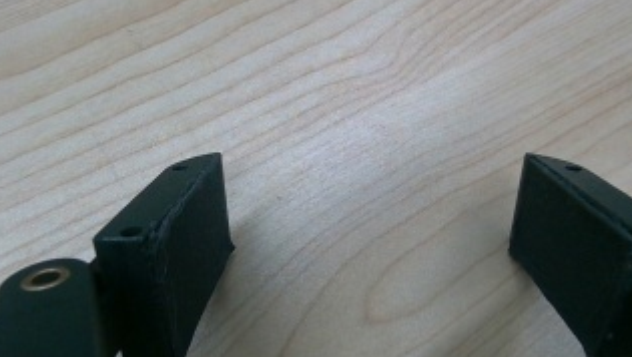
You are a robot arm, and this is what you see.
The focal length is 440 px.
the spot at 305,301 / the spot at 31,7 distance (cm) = 13.7
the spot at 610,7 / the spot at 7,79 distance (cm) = 19.7
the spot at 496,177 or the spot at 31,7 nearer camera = spot at 496,177
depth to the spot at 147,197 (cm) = 8.2
